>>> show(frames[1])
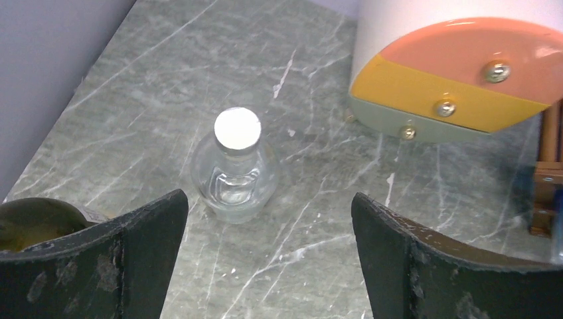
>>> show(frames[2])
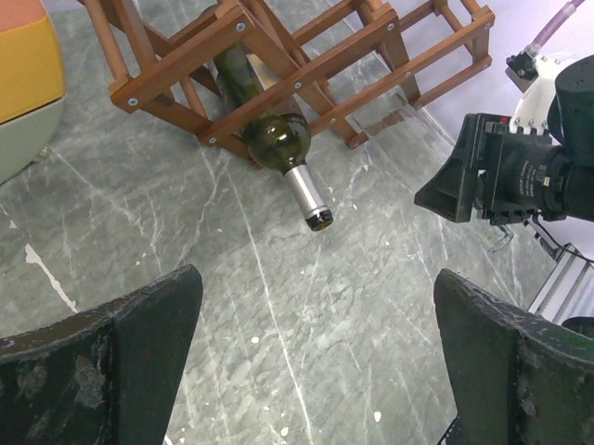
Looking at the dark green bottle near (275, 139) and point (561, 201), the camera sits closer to point (561, 201).
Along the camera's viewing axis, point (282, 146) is 435 millimeters out.
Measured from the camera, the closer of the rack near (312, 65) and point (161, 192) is the rack near (312, 65).
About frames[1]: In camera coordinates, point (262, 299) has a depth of 383 millimeters.
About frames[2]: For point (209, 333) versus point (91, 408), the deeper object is point (209, 333).
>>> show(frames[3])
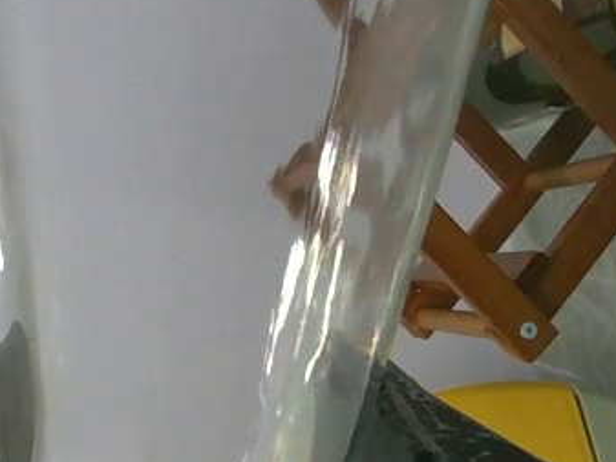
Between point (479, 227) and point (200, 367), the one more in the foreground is point (200, 367).
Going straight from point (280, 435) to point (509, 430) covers 298 millimeters.
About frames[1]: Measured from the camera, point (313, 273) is 403 millimeters away.
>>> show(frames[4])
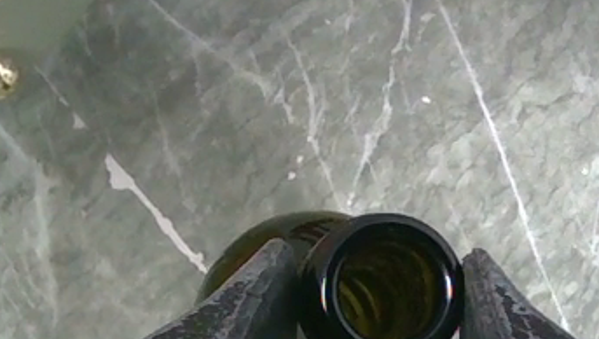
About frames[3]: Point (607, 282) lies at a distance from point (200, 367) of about 477 millimeters.
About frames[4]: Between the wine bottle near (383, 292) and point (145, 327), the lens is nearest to the wine bottle near (383, 292).
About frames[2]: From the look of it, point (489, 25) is 439 millimeters from the camera.
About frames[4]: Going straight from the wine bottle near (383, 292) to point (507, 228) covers 315 millimeters.
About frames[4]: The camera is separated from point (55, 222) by 414 millimeters.
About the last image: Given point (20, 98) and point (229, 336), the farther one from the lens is point (20, 98).
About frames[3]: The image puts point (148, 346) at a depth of 134 millimeters.
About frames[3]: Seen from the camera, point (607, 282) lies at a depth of 561 millimeters.
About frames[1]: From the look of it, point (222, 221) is 403 millimeters from the camera.
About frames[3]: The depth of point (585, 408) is 430 millimeters.
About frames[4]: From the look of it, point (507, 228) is 433 millimeters from the camera.
